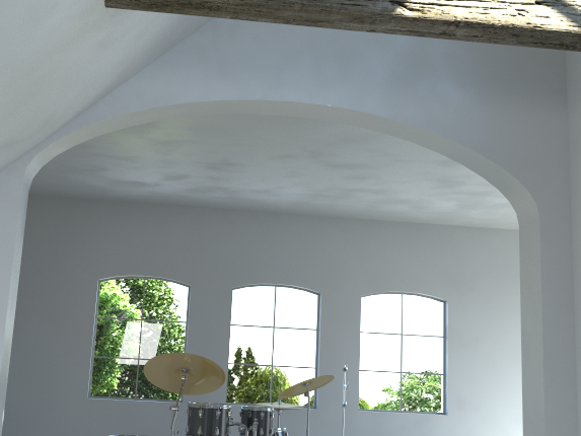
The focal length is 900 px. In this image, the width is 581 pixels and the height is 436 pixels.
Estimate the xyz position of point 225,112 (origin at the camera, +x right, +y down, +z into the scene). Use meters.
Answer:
(-0.34, -0.56, 4.68)

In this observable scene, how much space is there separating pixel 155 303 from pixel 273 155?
3008 mm

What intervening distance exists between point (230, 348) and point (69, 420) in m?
1.76

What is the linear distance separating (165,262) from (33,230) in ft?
4.59

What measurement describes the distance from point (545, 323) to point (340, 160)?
2.95 metres

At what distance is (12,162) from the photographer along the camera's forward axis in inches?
167

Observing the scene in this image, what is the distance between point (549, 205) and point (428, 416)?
17.7ft

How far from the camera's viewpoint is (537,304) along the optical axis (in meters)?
4.59

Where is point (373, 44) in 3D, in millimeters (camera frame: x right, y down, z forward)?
(431, -902, 4631)

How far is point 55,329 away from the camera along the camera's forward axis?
914 cm

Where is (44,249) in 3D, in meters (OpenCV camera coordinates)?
(-2.54, 0.33, 9.24)

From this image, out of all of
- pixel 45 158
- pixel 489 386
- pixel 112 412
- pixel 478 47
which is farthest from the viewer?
pixel 489 386

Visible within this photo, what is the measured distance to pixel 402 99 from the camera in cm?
461

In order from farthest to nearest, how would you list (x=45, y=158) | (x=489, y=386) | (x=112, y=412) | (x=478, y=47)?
1. (x=489, y=386)
2. (x=112, y=412)
3. (x=478, y=47)
4. (x=45, y=158)

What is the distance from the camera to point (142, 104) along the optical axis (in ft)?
14.4

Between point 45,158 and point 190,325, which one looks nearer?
point 45,158

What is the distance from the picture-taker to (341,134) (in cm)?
638

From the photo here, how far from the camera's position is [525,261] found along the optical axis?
4766 mm

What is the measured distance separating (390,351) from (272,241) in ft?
5.65

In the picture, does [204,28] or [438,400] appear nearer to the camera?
[204,28]

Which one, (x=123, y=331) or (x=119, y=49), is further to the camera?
(x=123, y=331)

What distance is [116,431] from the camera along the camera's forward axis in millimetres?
9086

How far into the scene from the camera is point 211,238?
9.54 meters
